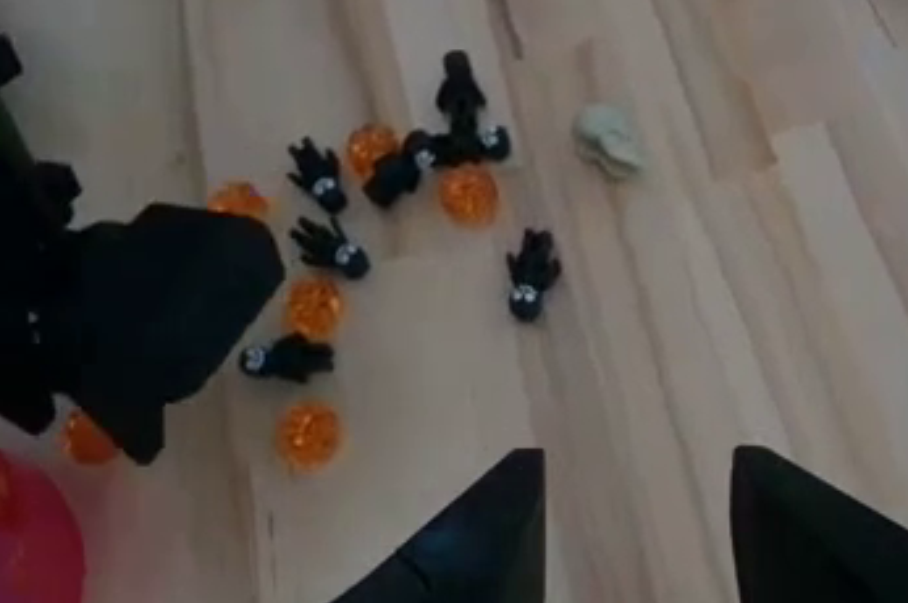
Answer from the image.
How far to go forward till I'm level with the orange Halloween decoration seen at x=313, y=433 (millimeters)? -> 194
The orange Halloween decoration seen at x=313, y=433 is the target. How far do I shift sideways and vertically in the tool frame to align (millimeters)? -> 100 to the left; 92 down
